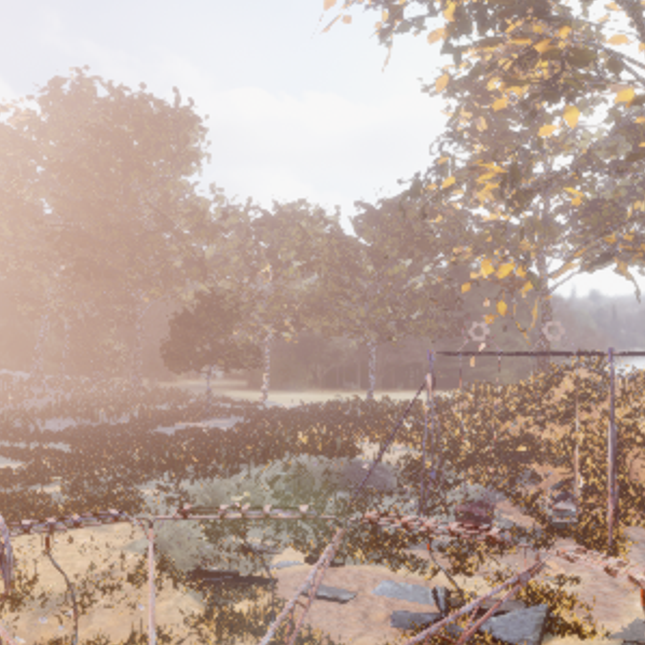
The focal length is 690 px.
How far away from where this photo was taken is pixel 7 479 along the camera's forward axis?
26.2 m

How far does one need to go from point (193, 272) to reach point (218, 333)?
1190 cm

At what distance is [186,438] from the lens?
3720 cm

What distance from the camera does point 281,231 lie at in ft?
227

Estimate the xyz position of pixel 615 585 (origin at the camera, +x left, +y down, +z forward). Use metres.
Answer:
(-7.75, 7.01, 18.53)

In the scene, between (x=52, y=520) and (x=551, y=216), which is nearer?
(x=52, y=520)

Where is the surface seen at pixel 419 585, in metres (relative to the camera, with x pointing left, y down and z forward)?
(-2.53, 6.96, 18.22)

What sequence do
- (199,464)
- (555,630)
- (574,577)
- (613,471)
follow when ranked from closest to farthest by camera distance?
(555,630)
(574,577)
(613,471)
(199,464)

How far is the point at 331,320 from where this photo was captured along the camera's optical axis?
64.0 m

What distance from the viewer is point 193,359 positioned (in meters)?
46.9

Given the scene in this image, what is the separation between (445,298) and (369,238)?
896 centimetres

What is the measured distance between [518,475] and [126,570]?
2025 cm

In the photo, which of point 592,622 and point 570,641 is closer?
point 570,641

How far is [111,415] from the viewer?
51.0 metres

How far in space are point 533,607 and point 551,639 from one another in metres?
0.75

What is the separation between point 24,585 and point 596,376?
31.5m

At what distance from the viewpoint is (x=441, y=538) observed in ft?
75.4

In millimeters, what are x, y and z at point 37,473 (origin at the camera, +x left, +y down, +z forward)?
(11787, 6240, 27918)

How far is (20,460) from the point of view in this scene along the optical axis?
104 feet

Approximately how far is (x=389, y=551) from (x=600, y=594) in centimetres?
620

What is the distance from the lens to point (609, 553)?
68.7 feet

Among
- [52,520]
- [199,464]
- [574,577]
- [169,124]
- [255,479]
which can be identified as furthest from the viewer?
[169,124]

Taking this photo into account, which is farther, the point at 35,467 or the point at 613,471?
the point at 35,467
